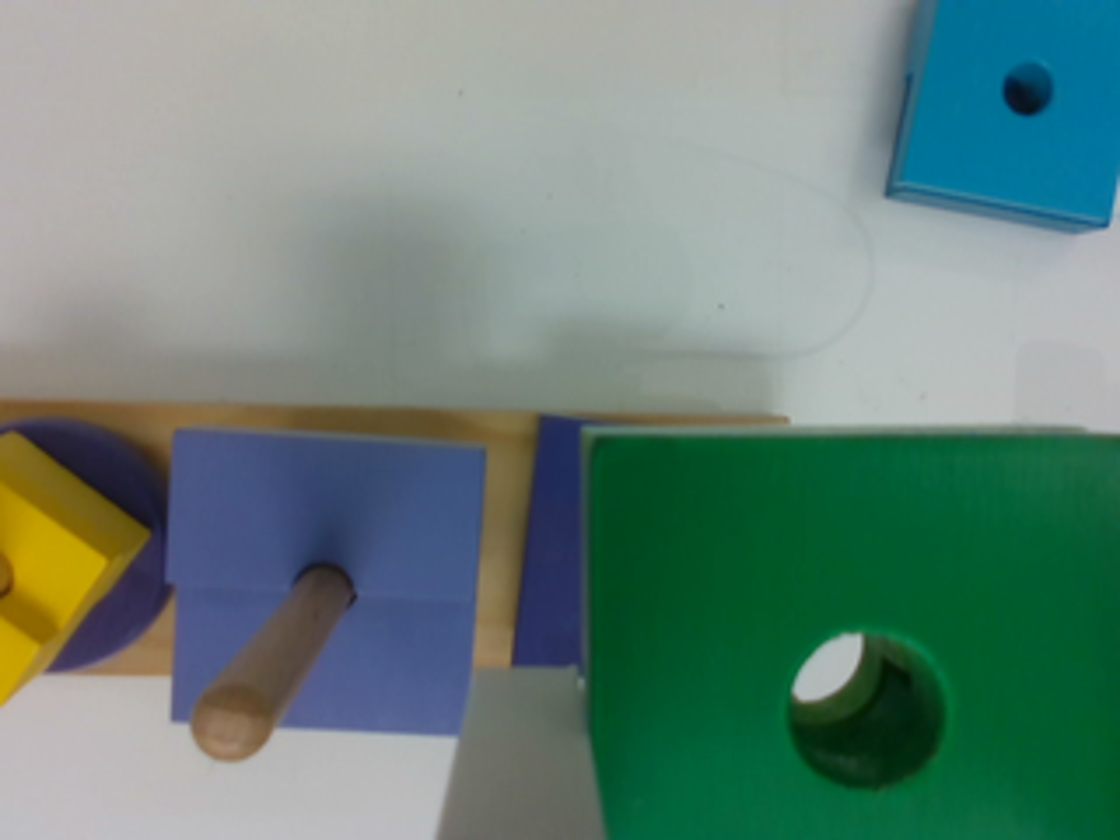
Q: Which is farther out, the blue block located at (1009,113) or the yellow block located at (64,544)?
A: blue block
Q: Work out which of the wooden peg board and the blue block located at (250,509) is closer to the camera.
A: blue block
